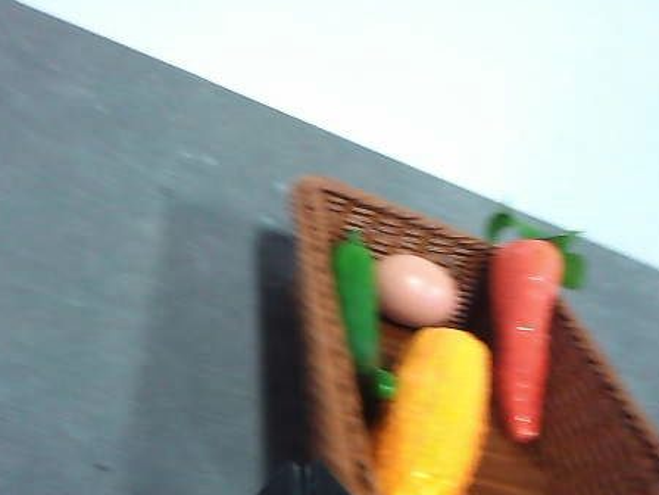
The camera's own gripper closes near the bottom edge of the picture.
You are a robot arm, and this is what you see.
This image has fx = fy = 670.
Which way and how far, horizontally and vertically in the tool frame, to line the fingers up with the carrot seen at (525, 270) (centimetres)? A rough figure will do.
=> The in-plane displacement from the gripper axis to the carrot seen at (525, 270) amounts to 14 cm right and 5 cm down.
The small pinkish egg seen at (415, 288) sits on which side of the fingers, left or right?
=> Confirmed: right.
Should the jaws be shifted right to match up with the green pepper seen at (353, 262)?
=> Yep.
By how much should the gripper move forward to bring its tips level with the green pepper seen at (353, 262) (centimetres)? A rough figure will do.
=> 27 cm from the fingertips.
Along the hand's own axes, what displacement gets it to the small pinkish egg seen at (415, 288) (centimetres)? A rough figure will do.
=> Move 7 cm right, 5 cm down and 28 cm forward.
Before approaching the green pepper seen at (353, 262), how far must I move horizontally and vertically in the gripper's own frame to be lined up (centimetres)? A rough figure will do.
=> Aligning the claw with the green pepper seen at (353, 262) in the gripper's own frame takes 3 cm right and 4 cm down.
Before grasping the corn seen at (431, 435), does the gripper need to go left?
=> Nope.
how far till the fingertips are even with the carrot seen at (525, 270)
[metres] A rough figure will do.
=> Around 0.30 m to go.
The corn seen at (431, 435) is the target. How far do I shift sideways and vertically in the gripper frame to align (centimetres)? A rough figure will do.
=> To line the gripper up with the corn seen at (431, 435) in its own frame, it should move 5 cm right and 7 cm down.
